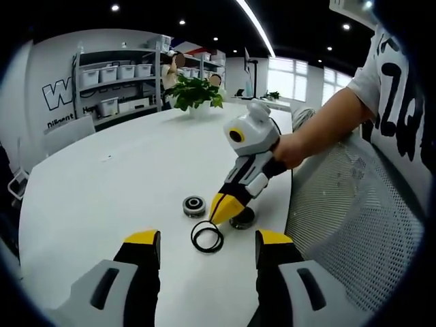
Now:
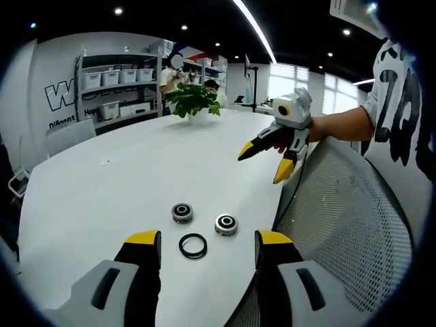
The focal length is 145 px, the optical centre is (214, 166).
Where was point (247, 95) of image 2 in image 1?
[247, 88]
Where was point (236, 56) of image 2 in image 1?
[235, 51]
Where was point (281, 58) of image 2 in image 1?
[280, 52]
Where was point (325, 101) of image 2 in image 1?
[324, 95]
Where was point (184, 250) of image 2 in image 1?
[198, 244]
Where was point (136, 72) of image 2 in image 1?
[134, 68]
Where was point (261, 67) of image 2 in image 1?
[261, 60]
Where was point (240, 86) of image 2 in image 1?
[240, 79]
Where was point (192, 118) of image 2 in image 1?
[194, 111]
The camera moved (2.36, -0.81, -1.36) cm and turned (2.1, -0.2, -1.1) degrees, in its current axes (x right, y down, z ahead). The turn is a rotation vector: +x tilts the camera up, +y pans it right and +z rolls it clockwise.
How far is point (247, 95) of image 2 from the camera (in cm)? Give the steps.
In image 1: (247, 88)
Lens distortion: too large to triangulate
Depth ≈ 197.6 cm
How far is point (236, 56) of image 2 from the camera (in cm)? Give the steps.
In image 1: (235, 51)
Lens distortion: too large to triangulate
Depth ≈ 427.7 cm
